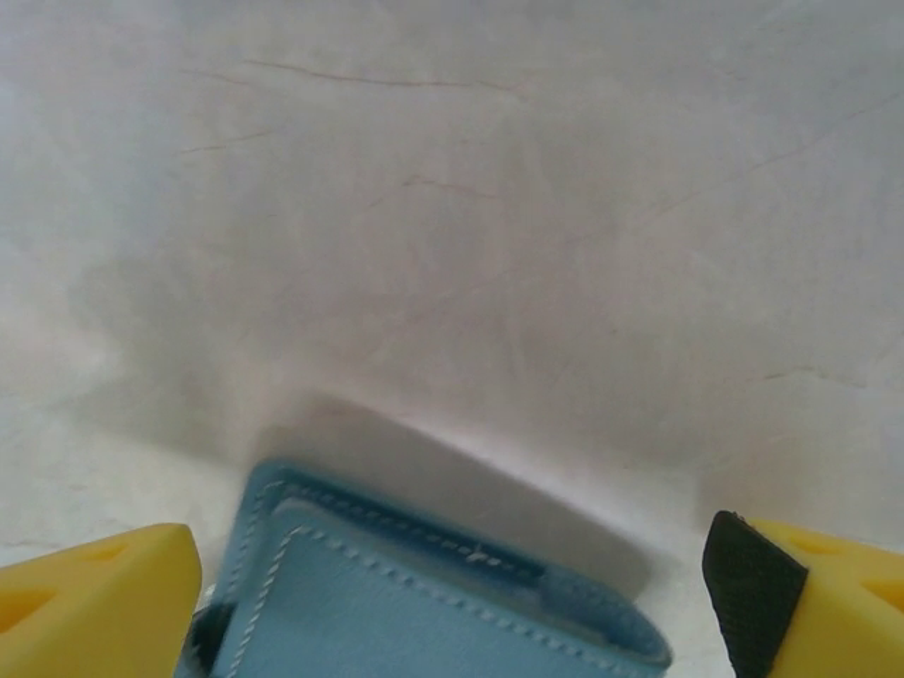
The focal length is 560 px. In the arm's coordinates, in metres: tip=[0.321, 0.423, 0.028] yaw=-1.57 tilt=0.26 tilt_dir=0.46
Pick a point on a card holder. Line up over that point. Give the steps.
Card holder: pixel (425, 595)
Where the gripper would land: (461, 510)
Gap right in the picture ≈ -0.005 m
Gap up in the picture ≈ -0.007 m
Picture right, in the arm's axes = (cos(yaw), sin(yaw)) = (cos(-1.57), sin(-1.57)) = (0.001, -1.000)
Picture up, in the arm's axes = (-sin(yaw), cos(yaw)) = (1.000, 0.001)
Move = gap right × picture right + gap up × picture up = -0.005 × (0.001, -1.000) + (-0.007) × (1.000, 0.001) = (-0.007, 0.005) m
New position = tip + move = (0.321, 0.423) + (-0.007, 0.005) = (0.314, 0.428) m
Distance to move = √((-0.007)² + 0.005²) = 0.009 m
Lined up already (within 0.02 m)? 0.009 < 0.02, so yes
